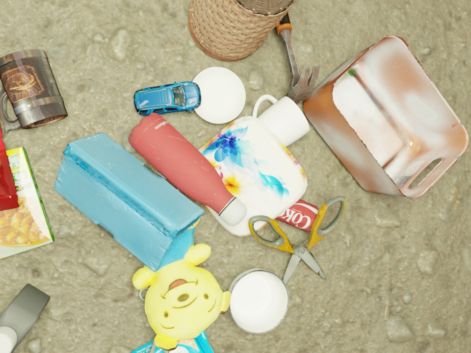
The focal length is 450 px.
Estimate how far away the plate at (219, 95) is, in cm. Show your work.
Opposite edges: (219, 66), (219, 124)
Physical size ~ 10.6 cm
Size in the image = 124 - 66 = 58 px
Distance = focal length * physical size / size in the image = 450 * 10.6 / 58 = 82.2 cm
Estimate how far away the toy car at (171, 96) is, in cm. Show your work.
Opposite edges: (134, 102), (200, 94)
Physical size ~ 11.7 cm
Size in the image = sqrt((200 - 134)**2 + (102 - 94)**2) = 66 px
Distance = focal length * physical size / size in the image = 450 * 11.7 / 66 = 79.8 cm
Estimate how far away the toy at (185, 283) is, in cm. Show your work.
Opposite edges: (192, 225), (192, 352)
Physical size ~ 21.9 cm
Size in the image = 352 - 225 = 127 px
Distance = focal length * physical size / size in the image = 450 * 21.9 / 127 = 77.6 cm
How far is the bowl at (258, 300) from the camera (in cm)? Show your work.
Opposite edges: (258, 268), (258, 333)
Physical size ~ 12.0 cm
Size in the image = 333 - 268 = 65 px
Distance = focal length * physical size / size in the image = 450 * 12.0 / 65 = 83.1 cm
